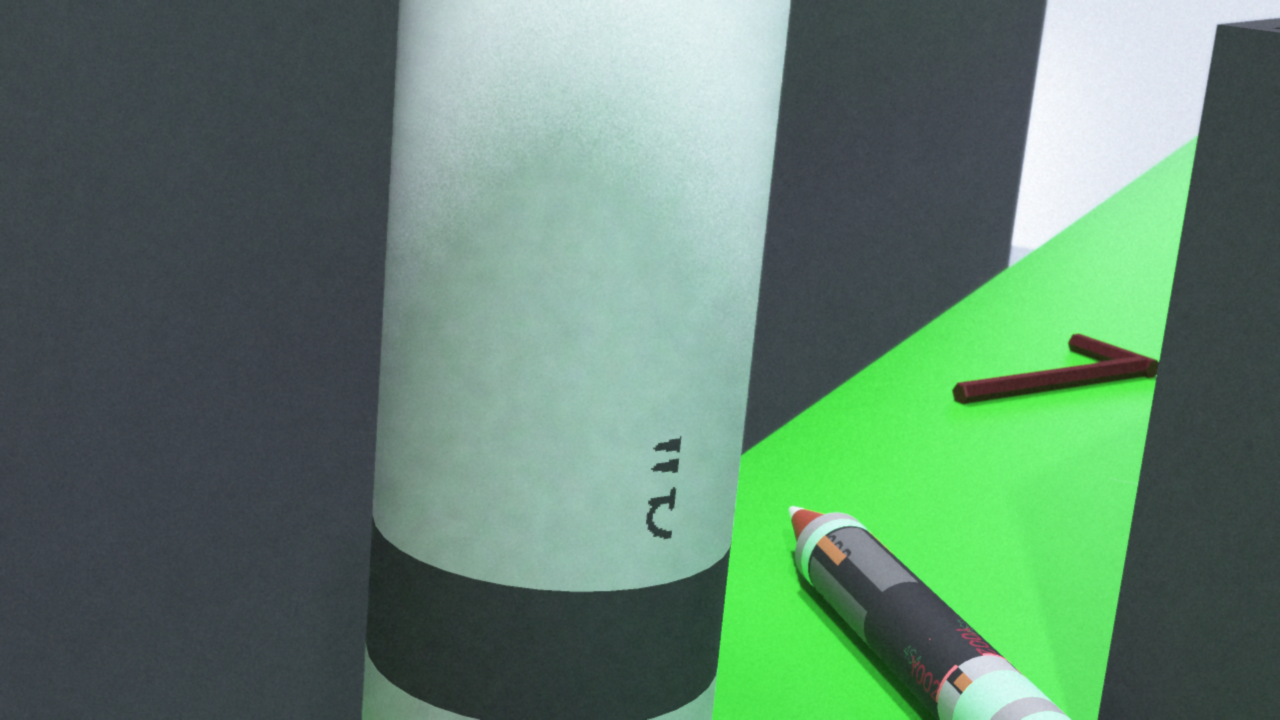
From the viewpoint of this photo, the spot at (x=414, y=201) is 9.7 in away.
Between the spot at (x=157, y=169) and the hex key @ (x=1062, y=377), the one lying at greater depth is the hex key @ (x=1062, y=377).
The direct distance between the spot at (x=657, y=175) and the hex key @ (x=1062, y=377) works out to 11.9 in.
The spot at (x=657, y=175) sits 9.3 in from the camera.
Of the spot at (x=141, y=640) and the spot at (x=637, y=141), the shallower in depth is the spot at (x=637, y=141).
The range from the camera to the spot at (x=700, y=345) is 9.8 in.
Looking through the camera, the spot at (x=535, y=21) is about 9.1 in away.
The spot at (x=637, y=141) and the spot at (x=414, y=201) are 1.3 in apart.
